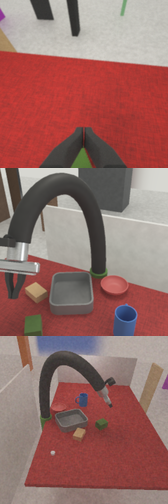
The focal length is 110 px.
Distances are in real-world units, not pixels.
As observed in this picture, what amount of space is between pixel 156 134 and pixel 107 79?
0.815 feet

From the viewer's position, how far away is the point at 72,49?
172.1 cm

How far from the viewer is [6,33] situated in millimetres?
2119

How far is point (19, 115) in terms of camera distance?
37.6 cm

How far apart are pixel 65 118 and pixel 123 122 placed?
0.193 m

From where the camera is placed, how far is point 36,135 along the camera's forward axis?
1.090 ft

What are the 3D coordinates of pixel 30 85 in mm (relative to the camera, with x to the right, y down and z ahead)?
(-221, 9, 450)

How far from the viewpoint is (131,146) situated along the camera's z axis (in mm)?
297

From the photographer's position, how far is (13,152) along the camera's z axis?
309 mm

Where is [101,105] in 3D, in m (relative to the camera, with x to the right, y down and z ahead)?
(0.063, 0.079, 0.377)

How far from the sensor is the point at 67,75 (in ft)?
1.547

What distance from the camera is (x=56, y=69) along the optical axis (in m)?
0.495

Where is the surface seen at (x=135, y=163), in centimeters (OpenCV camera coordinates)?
(13.9, 21.5, 27.4)

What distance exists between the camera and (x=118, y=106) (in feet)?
1.221
